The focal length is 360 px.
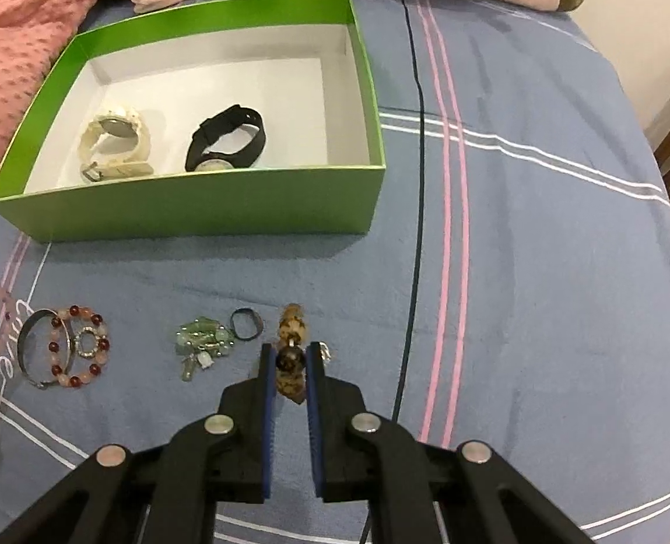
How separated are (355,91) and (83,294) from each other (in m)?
0.26

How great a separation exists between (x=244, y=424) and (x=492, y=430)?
0.18 metres

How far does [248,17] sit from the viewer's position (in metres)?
0.26

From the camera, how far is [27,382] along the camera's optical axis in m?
0.19

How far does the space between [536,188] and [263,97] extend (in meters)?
0.25

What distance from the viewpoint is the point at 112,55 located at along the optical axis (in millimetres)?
264

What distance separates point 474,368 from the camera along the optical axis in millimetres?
213

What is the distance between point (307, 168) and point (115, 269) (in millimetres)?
162

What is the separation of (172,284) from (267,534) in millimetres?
175

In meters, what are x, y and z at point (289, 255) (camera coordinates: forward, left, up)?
(0.235, 0.030, 0.011)

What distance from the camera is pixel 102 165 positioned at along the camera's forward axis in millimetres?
232

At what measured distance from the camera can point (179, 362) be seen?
8.10 inches

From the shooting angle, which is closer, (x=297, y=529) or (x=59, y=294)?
(x=297, y=529)

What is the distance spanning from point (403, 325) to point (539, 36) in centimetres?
46.4

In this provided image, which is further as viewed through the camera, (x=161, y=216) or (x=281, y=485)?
(x=161, y=216)

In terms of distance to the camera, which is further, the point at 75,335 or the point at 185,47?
the point at 185,47

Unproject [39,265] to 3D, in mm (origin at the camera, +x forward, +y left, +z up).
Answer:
(222, 242, 4)

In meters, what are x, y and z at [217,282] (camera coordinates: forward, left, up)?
(0.226, 0.077, -0.007)

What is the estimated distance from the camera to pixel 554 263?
0.24 metres

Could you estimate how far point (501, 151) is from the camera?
27.6 centimetres

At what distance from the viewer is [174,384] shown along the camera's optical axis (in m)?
0.20
